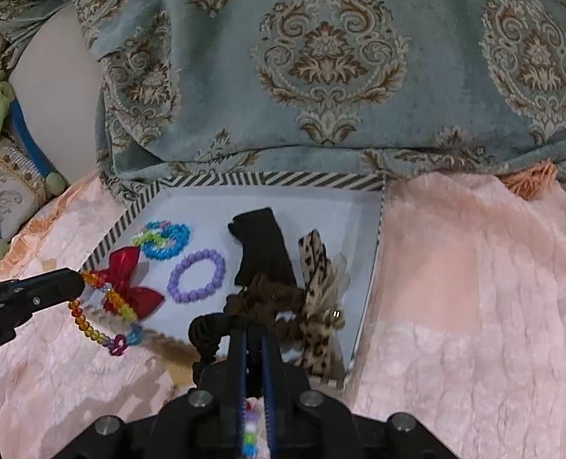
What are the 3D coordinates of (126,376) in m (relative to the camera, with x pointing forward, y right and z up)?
(0.227, -0.146, -0.136)

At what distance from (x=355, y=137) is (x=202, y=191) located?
0.22 metres

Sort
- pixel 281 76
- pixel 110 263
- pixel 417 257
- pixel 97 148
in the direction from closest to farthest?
pixel 417 257, pixel 110 263, pixel 281 76, pixel 97 148

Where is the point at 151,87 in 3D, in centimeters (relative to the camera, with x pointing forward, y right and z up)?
(44.9, -22.2, 25.9)

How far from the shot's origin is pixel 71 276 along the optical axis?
157 millimetres

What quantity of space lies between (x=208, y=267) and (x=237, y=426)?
0.26 metres

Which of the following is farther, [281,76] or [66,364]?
[281,76]

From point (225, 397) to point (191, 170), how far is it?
1.472ft

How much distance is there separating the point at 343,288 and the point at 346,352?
0.200 ft

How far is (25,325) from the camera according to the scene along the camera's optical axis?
0.29m

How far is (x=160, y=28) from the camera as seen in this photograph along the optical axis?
403 mm

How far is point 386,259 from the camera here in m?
0.27

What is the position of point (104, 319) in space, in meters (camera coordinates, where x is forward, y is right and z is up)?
(0.270, -0.192, -0.094)

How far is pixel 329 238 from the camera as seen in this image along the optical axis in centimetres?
30.5

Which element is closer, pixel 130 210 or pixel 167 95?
pixel 130 210

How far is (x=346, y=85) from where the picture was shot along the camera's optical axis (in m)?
0.35

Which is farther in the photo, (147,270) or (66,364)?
(147,270)

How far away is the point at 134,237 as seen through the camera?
0.37 m

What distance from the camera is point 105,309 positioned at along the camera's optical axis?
0.25 m

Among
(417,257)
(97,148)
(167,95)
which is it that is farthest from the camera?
(97,148)

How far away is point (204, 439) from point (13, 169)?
989mm

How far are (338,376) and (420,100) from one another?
325 mm

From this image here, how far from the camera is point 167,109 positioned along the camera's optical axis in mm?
457
